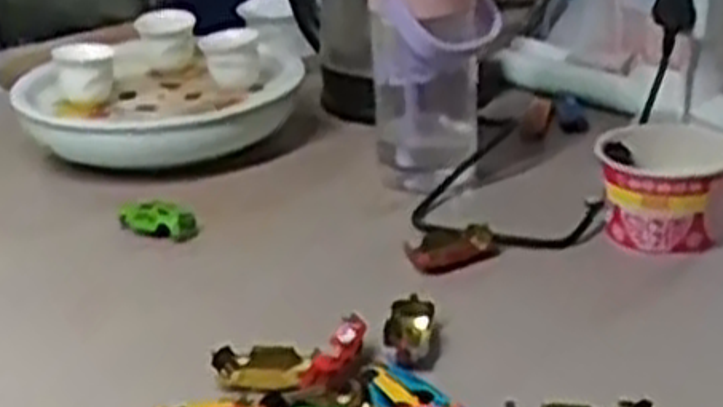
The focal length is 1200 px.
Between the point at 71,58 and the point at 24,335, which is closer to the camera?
the point at 24,335

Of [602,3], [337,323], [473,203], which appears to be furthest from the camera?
[602,3]

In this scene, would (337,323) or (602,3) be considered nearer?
(337,323)

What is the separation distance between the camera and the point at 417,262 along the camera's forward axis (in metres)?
0.811

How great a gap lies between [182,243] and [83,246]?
0.249 ft

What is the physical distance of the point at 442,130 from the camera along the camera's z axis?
934 mm

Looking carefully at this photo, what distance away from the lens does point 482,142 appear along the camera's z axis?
0.964m

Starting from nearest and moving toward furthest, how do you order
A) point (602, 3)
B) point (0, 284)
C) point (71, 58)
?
1. point (0, 284)
2. point (71, 58)
3. point (602, 3)

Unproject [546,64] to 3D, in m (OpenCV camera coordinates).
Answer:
(0.169, -0.126, 1.095)

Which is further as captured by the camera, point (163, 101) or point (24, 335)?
point (163, 101)

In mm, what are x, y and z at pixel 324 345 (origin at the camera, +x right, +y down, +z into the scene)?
(-21, 83, 698)

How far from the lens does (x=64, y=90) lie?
1.023 m

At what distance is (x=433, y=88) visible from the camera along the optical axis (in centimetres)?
91.6

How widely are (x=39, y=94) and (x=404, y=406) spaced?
540 millimetres

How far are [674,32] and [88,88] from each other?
484mm

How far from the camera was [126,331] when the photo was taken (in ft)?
2.439

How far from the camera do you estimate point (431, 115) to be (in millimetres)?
933

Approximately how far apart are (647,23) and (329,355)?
0.503 metres

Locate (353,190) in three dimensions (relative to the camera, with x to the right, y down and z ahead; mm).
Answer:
(-6, -10, 957)

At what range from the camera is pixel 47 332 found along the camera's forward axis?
763 millimetres

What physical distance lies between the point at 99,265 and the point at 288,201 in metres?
0.157

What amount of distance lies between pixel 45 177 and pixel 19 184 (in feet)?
0.069

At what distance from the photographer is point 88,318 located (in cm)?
77.6
